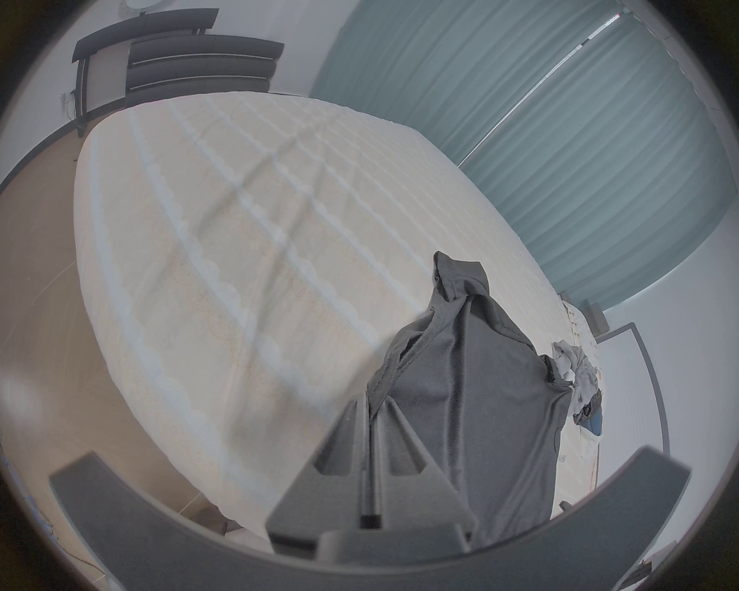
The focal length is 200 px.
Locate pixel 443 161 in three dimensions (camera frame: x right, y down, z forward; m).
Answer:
(0.379, -0.670, 0.848)

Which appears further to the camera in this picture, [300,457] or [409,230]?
[409,230]

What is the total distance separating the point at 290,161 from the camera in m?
0.245

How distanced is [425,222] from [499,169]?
132.7 centimetres

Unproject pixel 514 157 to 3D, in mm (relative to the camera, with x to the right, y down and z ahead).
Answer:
(994, -934, 997)

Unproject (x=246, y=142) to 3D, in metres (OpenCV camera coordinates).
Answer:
(-0.178, -0.223, 0.219)

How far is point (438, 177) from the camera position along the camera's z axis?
0.591 meters

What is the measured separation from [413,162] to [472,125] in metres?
1.091

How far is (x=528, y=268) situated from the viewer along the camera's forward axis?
2.399 ft

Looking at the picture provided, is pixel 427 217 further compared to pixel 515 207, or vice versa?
pixel 515 207

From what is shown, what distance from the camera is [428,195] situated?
1.444 feet

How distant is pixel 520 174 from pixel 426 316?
1537 millimetres

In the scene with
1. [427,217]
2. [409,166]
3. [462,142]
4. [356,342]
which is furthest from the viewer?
[462,142]

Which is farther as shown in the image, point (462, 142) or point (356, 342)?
point (462, 142)

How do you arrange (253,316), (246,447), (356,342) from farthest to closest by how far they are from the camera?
(356,342)
(253,316)
(246,447)

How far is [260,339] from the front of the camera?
13.8 cm

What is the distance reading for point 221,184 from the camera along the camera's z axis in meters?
0.172

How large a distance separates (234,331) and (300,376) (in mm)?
60

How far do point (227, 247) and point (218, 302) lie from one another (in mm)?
53

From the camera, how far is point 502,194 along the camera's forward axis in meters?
1.178

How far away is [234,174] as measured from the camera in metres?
0.187

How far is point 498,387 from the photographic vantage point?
0.802 feet

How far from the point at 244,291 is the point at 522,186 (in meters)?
1.678
